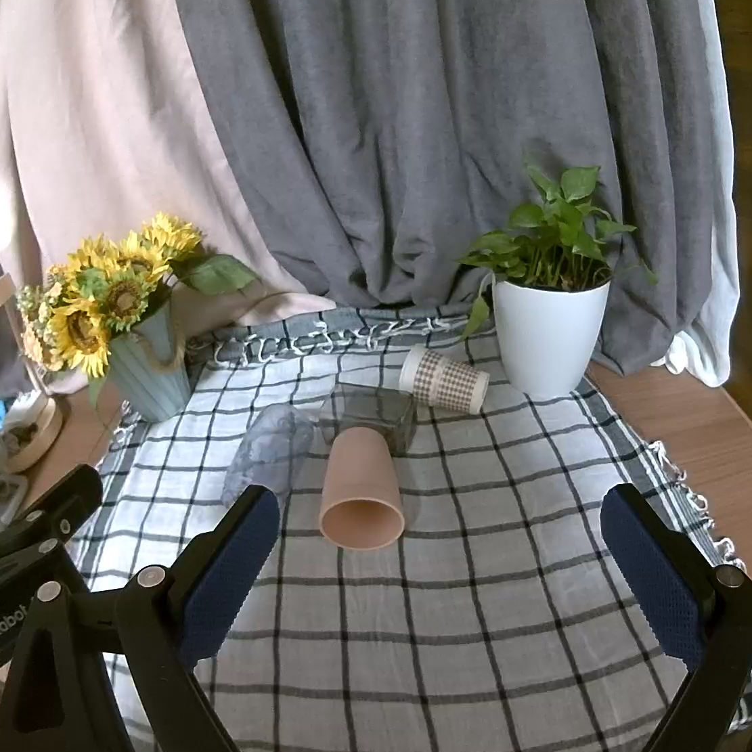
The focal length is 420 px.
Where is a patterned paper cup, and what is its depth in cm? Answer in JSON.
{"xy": [434, 378], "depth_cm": 47.2}
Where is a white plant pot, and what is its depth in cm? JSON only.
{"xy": [547, 332], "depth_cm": 44.5}
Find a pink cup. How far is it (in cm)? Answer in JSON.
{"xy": [352, 491], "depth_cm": 32.7}
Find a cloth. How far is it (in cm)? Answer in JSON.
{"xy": [499, 650], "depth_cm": 26.9}
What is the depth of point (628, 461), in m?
0.412
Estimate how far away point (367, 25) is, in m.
0.397
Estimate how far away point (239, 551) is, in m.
0.084
